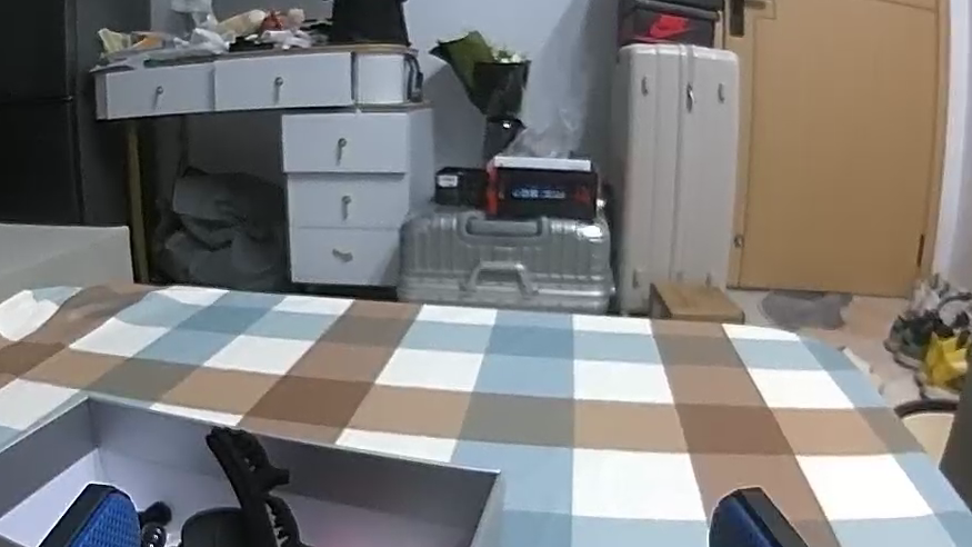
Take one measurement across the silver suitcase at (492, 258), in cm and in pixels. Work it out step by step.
Physical span ≈ 46.4 cm
Opposite edges: (401, 253), (610, 266)
Apparent span = √((610 - 401)² + (266 - 253)²) = 209 px
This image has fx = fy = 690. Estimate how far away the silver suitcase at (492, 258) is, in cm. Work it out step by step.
Depth = focal length × physical span / apparent span = 690 × 46.4 / 209 = 153.2 cm
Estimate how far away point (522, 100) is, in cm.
205.6
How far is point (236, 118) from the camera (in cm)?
216.5
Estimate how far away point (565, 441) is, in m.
0.365
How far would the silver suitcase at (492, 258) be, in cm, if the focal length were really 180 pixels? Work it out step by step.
Depth = focal length × physical span / apparent span = 180 × 46.4 / 209 = 40.0 cm
